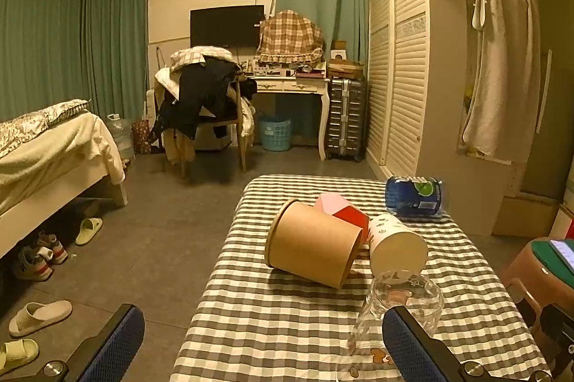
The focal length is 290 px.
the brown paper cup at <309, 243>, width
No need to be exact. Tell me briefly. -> Something like 93 millimetres.
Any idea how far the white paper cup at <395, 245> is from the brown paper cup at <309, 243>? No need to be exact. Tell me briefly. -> Close to 100 millimetres.
